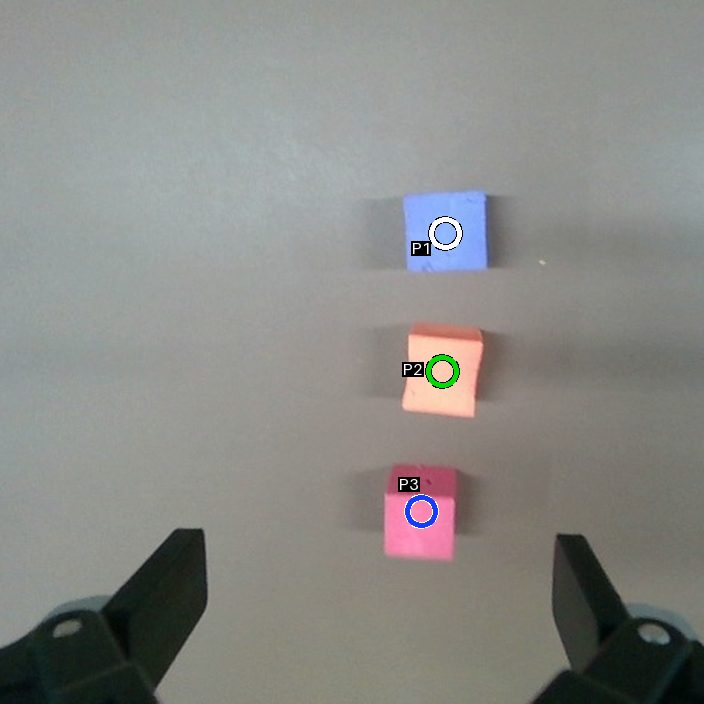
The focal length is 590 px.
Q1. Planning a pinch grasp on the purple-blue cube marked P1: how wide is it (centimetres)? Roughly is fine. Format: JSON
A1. {"value_cm": 6}

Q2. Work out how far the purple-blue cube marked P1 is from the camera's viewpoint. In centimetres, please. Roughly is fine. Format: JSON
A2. {"value_cm": 45}

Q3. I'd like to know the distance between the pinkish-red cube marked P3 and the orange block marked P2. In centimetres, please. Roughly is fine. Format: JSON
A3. {"value_cm": 13}

